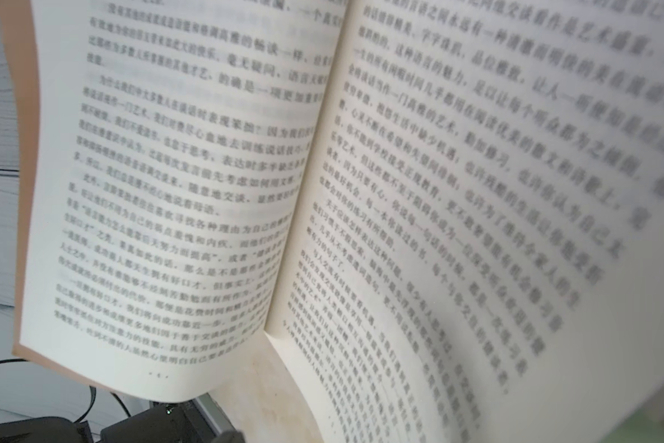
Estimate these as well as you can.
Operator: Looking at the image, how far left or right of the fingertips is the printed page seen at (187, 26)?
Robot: Left 2.1 in
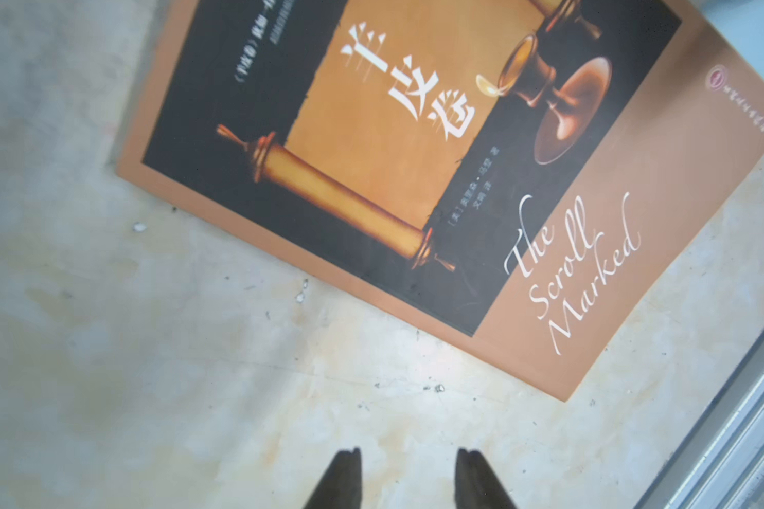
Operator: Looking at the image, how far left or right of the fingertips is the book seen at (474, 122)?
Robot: Right 1.2 in
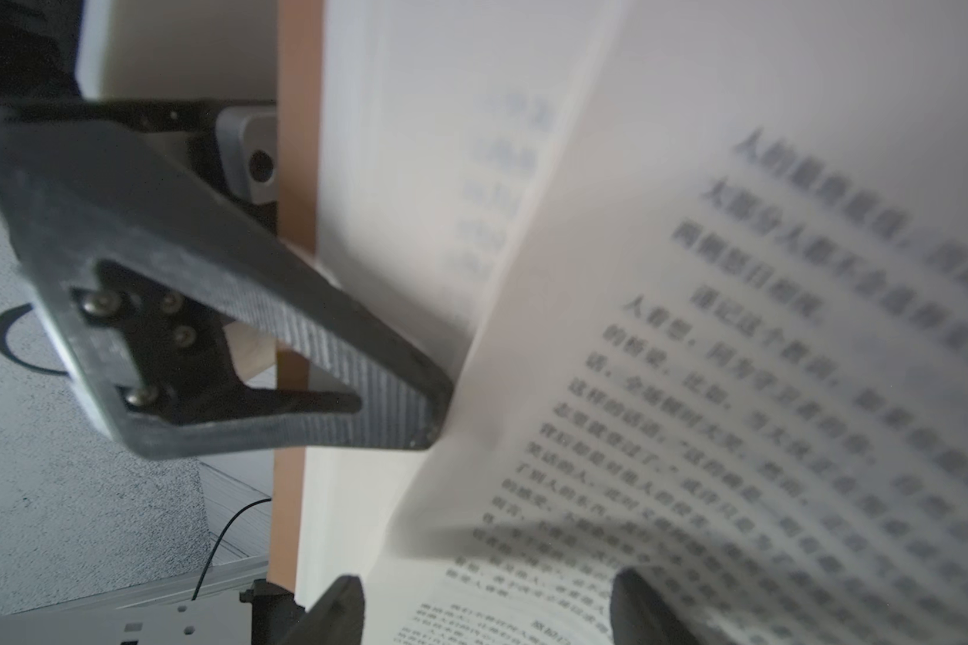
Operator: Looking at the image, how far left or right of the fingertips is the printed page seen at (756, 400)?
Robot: Right 1.8 in
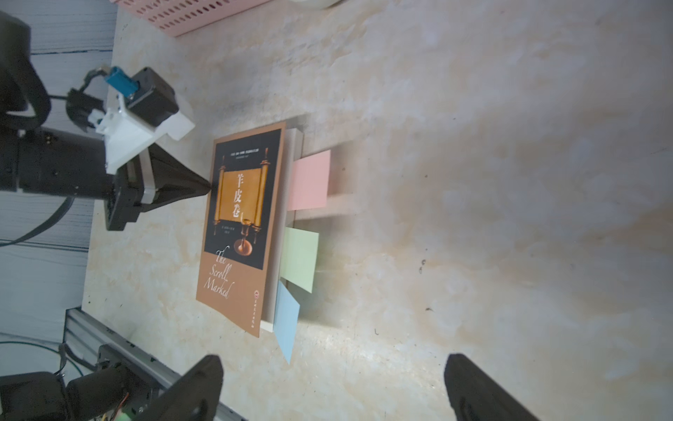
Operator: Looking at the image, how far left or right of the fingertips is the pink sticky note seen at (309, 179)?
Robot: Left 1.1 in
